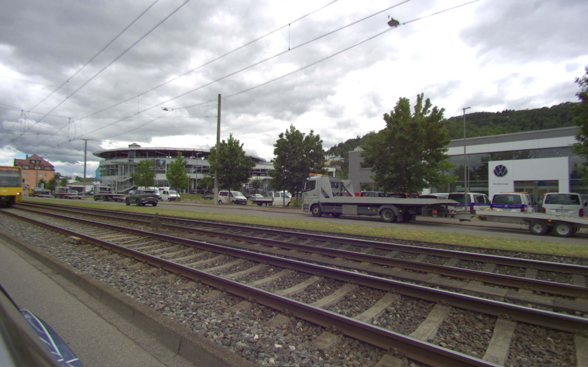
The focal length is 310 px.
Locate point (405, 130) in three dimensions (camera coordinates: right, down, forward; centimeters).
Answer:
(718, -317, 1899)

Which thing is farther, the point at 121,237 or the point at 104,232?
the point at 104,232

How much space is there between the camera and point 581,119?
14421mm

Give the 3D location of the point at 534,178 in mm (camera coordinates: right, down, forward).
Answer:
(20833, -326, 25927)

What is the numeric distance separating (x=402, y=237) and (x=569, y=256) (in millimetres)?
3642

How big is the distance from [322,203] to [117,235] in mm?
11184

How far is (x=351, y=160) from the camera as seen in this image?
40.3 meters

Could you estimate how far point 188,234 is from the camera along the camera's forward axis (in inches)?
428

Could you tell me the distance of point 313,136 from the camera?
2930cm

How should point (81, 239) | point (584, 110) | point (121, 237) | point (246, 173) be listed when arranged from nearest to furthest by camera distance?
point (81, 239) → point (121, 237) → point (584, 110) → point (246, 173)

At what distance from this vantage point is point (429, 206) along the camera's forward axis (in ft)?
48.1

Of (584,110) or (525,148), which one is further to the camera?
(525,148)

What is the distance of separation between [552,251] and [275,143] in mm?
22868

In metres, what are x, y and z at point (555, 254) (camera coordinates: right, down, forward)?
(5.52, 1.46, 6.34)

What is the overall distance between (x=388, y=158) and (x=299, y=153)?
33.0ft

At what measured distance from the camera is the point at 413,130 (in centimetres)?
1850

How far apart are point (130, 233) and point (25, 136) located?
2040 cm

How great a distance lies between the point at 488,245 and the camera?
7490 mm

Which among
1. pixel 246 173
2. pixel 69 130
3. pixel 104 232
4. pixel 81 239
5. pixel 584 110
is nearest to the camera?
pixel 81 239

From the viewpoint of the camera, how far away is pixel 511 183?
27161 millimetres

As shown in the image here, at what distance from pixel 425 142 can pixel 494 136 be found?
1404cm

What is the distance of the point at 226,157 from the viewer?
115 feet

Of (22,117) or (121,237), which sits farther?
(22,117)
